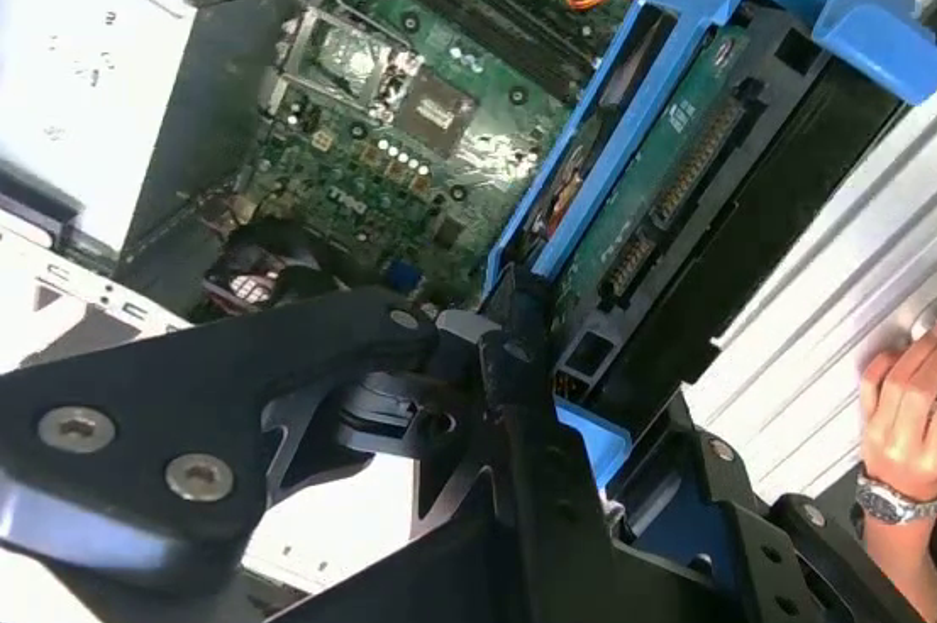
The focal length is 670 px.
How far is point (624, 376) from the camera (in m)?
0.132
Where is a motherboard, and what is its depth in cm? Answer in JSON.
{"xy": [404, 141], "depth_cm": 43.9}
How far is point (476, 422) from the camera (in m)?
0.110
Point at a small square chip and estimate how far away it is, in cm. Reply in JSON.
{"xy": [434, 115], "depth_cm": 42.8}
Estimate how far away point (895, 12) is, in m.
0.096
